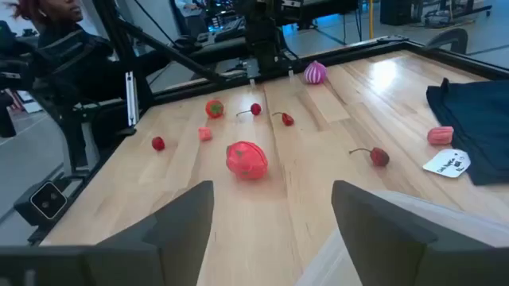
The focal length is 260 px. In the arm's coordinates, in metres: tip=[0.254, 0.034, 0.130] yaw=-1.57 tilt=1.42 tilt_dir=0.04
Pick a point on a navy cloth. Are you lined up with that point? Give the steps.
Navy cloth: pixel (469, 106)
Spot straight below the gripper: below the picture
Gap right in the picture ≈ 0.277 m
Gap up in the picture ≈ 0.262 m
Picture right, in the arm's axes = (cos(yaw), sin(yaw)) = (cos(-1.57), sin(-1.57)) = (0.001, -1.000)
Picture up, in the arm's axes = (-sin(yaw), cos(yaw)) = (1.000, 0.001)
Move = gap right × picture right + gap up × picture up = 0.277 × (0.001, -1.000) + 0.262 × (1.000, 0.001) = (0.262, -0.277) m
Target = tip + move = (0.254, 0.034) + (0.262, -0.277) = (0.516, -0.243) m
Length of the move = √(0.262² + (-0.277)²) = 0.381 m
Lined up (within 0.02 m)? 0.381 ≥ 0.02, so no
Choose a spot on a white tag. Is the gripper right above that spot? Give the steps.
White tag: pixel (449, 163)
Spot straight below the gripper: below the picture
Gap right in the picture ≈ 0.187 m
Gap up in the picture ≈ 0.160 m
Picture right, in the arm's axes = (cos(yaw), sin(yaw)) = (cos(-1.57), sin(-1.57)) = (0.001, -1.000)
Picture up, in the arm's axes = (-sin(yaw), cos(yaw)) = (1.000, 0.001)
Move = gap right × picture right + gap up × picture up = 0.187 × (0.001, -1.000) + 0.160 × (1.000, 0.001) = (0.160, -0.187) m
Target = tip + move = (0.254, 0.034) + (0.160, -0.187) = (0.414, -0.153) m
Length of the move = √(0.160² + (-0.187)²) = 0.246 m
Lined up (within 0.02 m)? 0.246 ≥ 0.02, so no
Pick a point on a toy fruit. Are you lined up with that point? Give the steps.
Toy fruit: pixel (246, 159)
Spot straight below the gripper: below the picture
Gap right in the picture ≈ -0.046 m
Gap up in the picture ≈ 0.199 m
Picture right, in the arm's axes = (cos(yaw), sin(yaw)) = (cos(-1.57), sin(-1.57)) = (0.001, -1.000)
Picture up, in the arm's axes = (-sin(yaw), cos(yaw)) = (1.000, 0.001)
Move = gap right × picture right + gap up × picture up = -0.046 × (0.001, -1.000) + 0.199 × (1.000, 0.001) = (0.199, 0.046) m
Target = tip + move = (0.254, 0.034) + (0.199, 0.046) = (0.453, 0.080) m
Length of the move = √(0.199² + 0.046²) = 0.204 m
Lined up (within 0.02 m)? 0.204 ≥ 0.02, so no
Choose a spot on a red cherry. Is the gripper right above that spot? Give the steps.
Red cherry: pixel (157, 142)
Spot straight below the gripper: below the picture
Gap right in the picture ≈ -0.226 m
Gap up in the picture ≈ 0.342 m
Picture right, in the arm's axes = (cos(yaw), sin(yaw)) = (cos(-1.57), sin(-1.57)) = (0.001, -1.000)
Picture up, in the arm's axes = (-sin(yaw), cos(yaw)) = (1.000, 0.001)
Move = gap right × picture right + gap up × picture up = -0.226 × (0.001, -1.000) + 0.342 × (1.000, 0.001) = (0.342, 0.226) m
Target = tip + move = (0.254, 0.034) + (0.342, 0.226) = (0.596, 0.260) m
Length of the move = √(0.342² + 0.226²) = 0.410 m
Lined up (within 0.02 m)? 0.410 ≥ 0.02, so no
